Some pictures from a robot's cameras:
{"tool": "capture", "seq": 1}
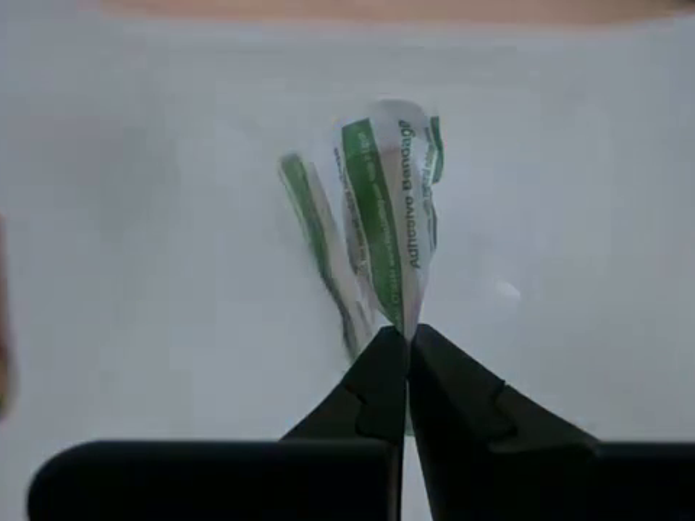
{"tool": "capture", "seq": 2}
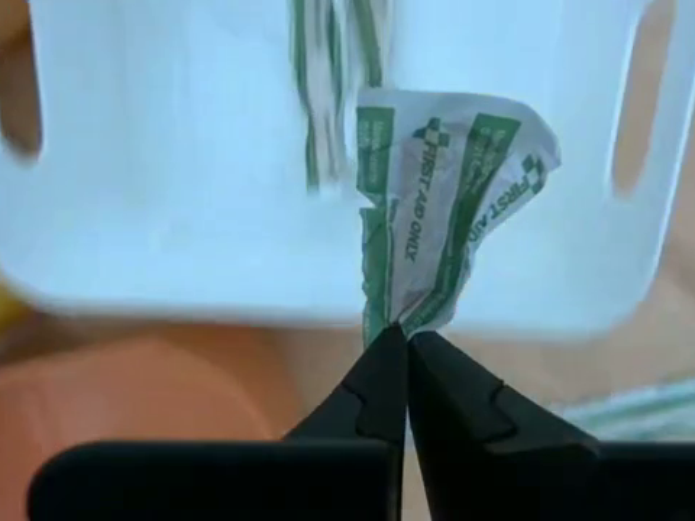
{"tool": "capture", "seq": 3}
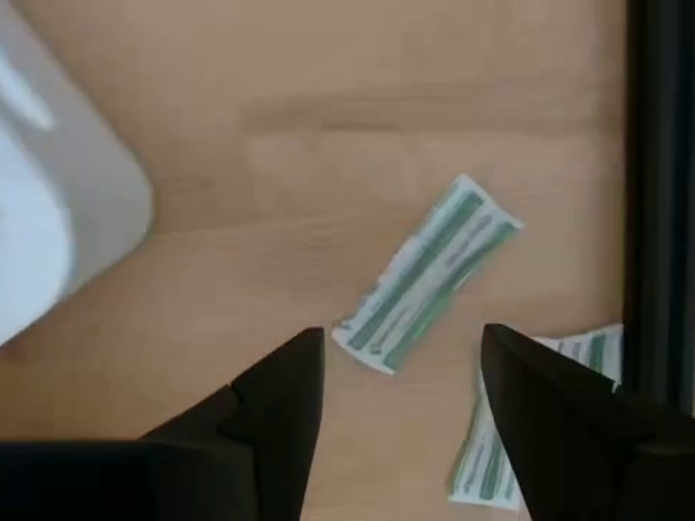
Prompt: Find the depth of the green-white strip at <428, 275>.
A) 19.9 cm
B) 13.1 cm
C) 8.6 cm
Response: A) 19.9 cm

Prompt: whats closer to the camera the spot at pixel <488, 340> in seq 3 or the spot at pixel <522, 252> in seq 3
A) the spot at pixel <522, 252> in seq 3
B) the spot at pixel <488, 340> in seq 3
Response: B) the spot at pixel <488, 340> in seq 3

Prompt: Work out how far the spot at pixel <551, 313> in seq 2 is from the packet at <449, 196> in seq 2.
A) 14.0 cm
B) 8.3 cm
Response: A) 14.0 cm

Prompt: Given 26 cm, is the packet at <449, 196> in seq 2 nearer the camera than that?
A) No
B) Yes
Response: B) Yes

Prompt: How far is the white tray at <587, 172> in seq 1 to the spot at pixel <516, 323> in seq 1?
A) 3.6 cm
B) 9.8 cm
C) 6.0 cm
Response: C) 6.0 cm

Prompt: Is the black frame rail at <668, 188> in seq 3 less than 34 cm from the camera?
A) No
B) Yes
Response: B) Yes

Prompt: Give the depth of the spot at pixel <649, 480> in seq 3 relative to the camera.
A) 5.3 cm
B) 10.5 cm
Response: A) 5.3 cm

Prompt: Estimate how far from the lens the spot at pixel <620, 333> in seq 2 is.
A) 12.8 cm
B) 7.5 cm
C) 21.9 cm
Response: C) 21.9 cm

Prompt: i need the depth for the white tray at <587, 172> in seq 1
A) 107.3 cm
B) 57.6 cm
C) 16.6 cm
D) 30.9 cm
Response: C) 16.6 cm

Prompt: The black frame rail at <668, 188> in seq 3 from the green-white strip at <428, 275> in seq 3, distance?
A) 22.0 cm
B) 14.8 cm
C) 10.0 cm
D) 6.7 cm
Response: C) 10.0 cm

